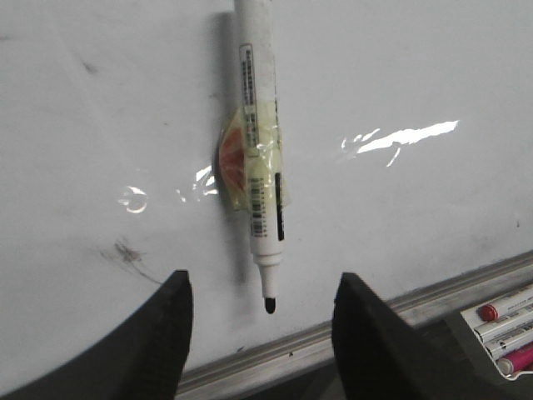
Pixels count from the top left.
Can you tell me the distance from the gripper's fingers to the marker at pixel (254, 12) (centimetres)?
Roughly 12.0 cm

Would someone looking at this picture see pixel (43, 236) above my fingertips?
Yes

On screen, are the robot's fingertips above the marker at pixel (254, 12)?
No

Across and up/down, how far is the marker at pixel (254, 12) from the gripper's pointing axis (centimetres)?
0.4 cm to the left / 7.8 cm up

